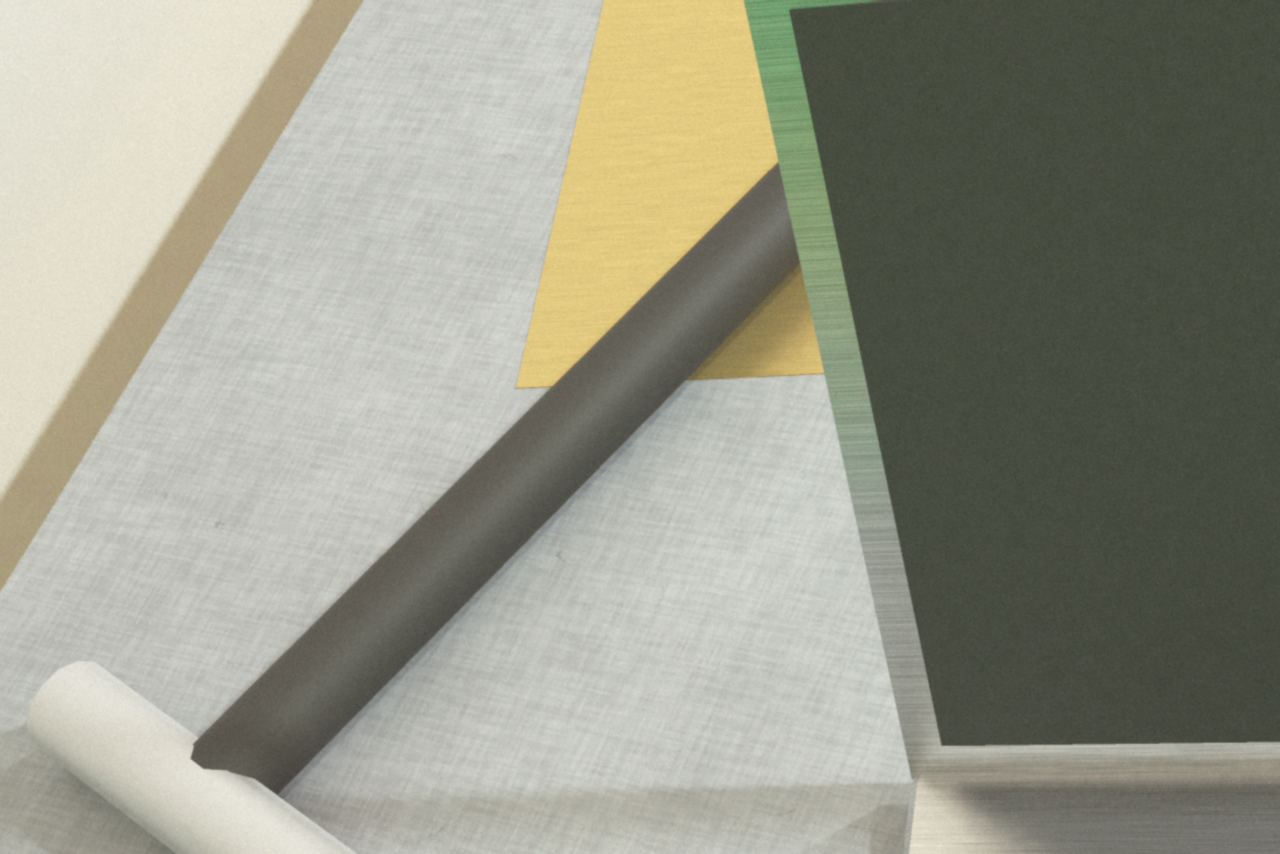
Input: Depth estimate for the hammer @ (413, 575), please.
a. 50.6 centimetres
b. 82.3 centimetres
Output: b. 82.3 centimetres
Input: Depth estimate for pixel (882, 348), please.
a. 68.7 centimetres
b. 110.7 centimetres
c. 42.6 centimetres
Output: a. 68.7 centimetres
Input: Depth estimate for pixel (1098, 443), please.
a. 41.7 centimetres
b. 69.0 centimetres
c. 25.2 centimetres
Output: b. 69.0 centimetres
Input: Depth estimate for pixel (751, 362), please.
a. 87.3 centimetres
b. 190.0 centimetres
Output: a. 87.3 centimetres
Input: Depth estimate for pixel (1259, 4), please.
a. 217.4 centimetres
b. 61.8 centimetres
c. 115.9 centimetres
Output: b. 61.8 centimetres
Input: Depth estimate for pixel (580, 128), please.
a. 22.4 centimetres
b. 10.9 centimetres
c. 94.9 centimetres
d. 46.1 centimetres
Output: c. 94.9 centimetres
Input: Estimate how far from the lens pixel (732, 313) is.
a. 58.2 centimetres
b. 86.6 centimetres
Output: b. 86.6 centimetres
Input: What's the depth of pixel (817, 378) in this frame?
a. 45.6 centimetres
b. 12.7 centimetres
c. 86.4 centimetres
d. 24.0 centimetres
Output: c. 86.4 centimetres
